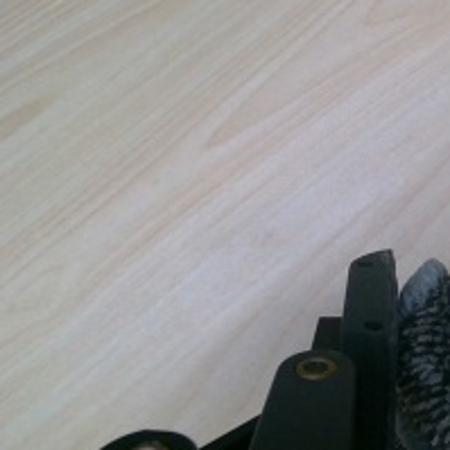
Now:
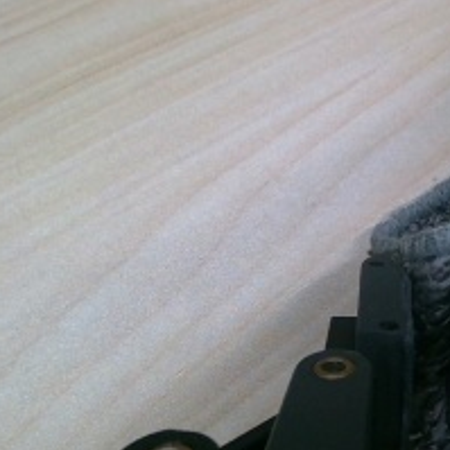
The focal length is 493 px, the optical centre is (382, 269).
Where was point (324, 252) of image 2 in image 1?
hidden
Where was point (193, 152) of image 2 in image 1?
[234, 299]
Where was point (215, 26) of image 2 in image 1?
[243, 174]
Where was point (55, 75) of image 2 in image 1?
[126, 240]
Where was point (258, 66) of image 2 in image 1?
[281, 209]
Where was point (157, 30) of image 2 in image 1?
[197, 185]
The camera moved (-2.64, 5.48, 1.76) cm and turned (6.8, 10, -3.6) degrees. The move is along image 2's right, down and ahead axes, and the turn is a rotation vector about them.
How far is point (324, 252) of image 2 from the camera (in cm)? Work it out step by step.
Same point in image 1: hidden, so can't triangulate
Depth by eye: about 12.5 cm
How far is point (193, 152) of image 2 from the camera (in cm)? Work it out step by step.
Same point in image 1: (234, 299)
Lens distortion: small
Corrected for the turn = (234, 299) rotated by (-6.8, -10, 3.6) degrees = (127, 350)
Shift in y = 350 - 152 = 198 px
Pixels from centre = 350 - 269 = 81 px
Depth = (focal length * move down - pixels from centre * move ahead) / shift = (493 * 5.48 - 81 * 1.76) / 198 = (2701.64 - 142.56) / 198 = 2559.08 / 198 = 12.9 cm
